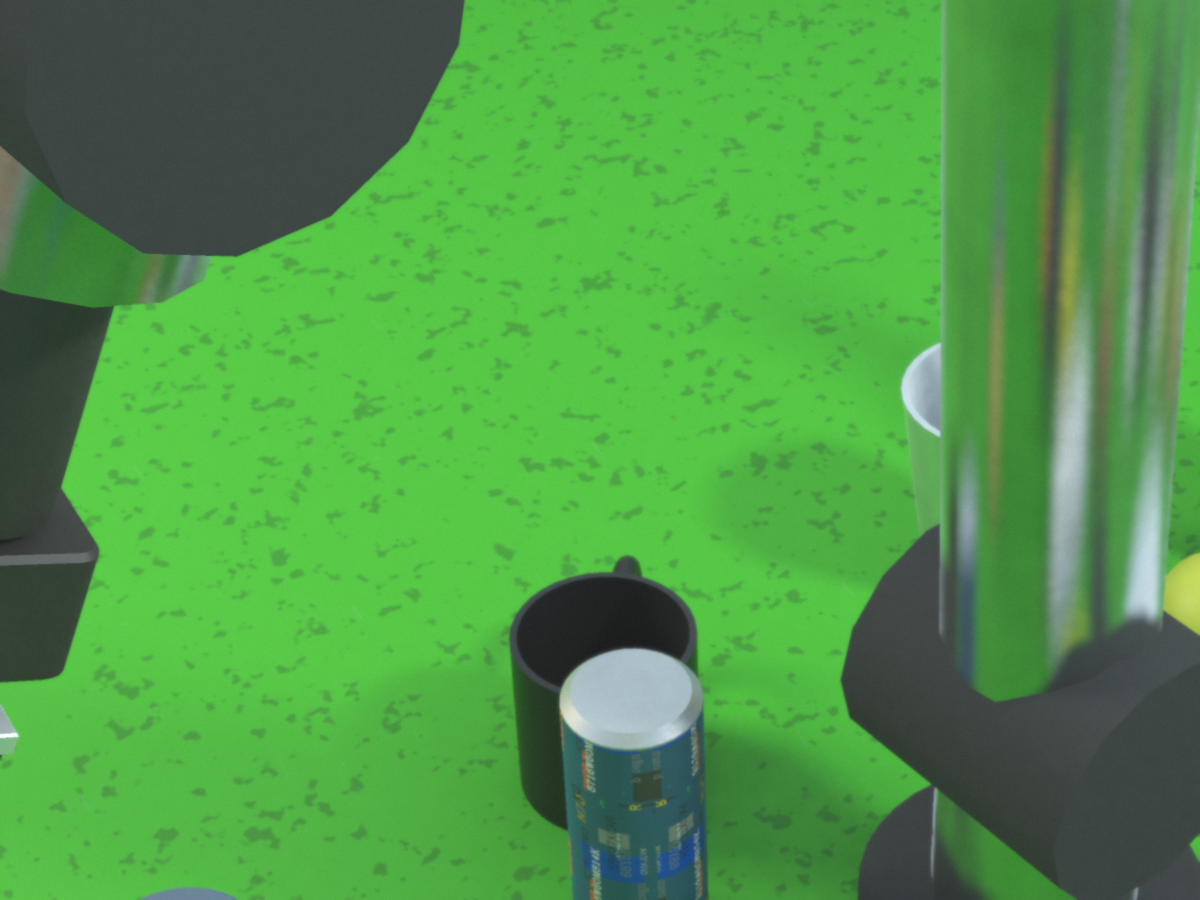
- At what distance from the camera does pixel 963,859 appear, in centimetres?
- 105.5 cm from the camera.
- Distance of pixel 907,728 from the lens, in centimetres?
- The camera is 102.5 cm from pixel 907,728.
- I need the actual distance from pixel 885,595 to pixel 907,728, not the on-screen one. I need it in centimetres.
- About 4.8 cm, straight-line.
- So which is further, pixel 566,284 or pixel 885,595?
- Pixel 566,284 is the more distant one.
